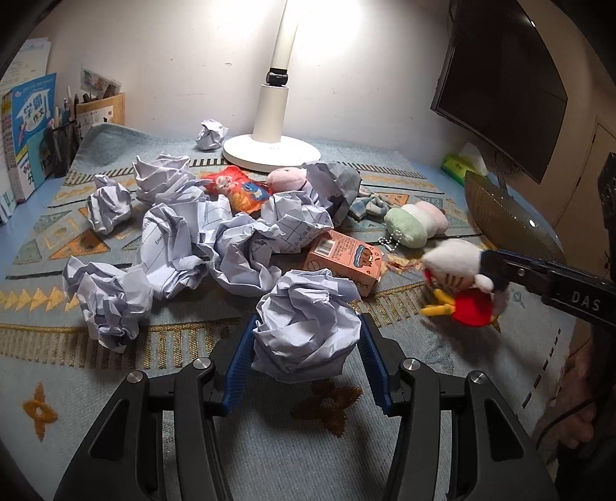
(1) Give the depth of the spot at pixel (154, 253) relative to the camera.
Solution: The depth is 0.13 meters.
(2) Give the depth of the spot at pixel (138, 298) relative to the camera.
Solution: The depth is 0.10 meters.
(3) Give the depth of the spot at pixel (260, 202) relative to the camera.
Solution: The depth is 0.22 meters.
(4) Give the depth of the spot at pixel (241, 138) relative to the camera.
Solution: The depth is 0.35 meters.
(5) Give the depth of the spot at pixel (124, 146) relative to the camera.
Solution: The depth is 0.27 meters.
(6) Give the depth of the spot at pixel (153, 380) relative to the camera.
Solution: The depth is 0.07 meters.
